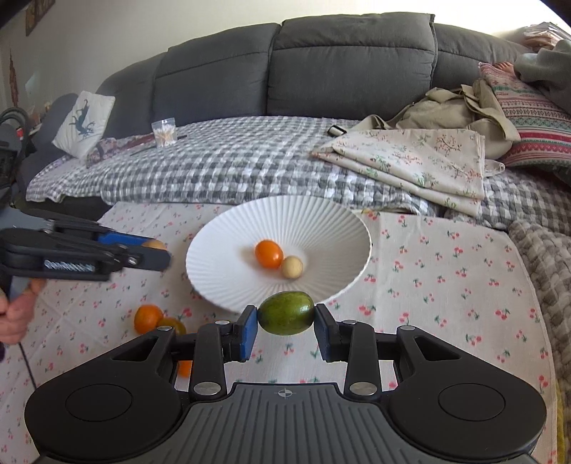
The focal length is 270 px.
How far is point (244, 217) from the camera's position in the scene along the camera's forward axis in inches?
14.63

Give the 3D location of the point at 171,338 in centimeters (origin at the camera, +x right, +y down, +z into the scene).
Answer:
(-4.0, 3.2, 8.3)

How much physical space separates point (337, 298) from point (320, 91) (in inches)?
28.80

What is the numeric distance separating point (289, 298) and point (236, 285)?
6.21 inches

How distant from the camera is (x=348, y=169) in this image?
42.8 cm

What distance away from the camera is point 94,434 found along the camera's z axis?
0.106 feet

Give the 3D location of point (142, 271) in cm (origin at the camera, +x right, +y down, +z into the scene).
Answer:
(-21.2, 3.6, 34.9)

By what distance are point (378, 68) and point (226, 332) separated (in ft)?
2.86

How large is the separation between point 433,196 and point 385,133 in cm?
24.2

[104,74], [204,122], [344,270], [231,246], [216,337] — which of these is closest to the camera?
[216,337]

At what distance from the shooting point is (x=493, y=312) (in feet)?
0.69

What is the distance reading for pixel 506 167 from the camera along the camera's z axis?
38.7 cm

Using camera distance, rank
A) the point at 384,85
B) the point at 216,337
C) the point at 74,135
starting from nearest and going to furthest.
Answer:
1. the point at 216,337
2. the point at 384,85
3. the point at 74,135

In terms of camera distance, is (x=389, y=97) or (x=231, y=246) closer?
(x=231, y=246)

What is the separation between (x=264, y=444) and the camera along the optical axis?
0.129ft

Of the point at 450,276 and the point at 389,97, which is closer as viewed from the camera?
the point at 450,276

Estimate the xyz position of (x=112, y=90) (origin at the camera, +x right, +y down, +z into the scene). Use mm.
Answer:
(-948, -853, 1028)

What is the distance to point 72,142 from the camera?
1001 millimetres

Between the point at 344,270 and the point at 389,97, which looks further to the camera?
the point at 389,97

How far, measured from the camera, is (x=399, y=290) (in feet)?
0.90

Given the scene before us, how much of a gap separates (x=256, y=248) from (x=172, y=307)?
0.12 m

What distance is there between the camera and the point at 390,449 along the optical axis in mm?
36

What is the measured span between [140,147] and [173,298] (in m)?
0.77
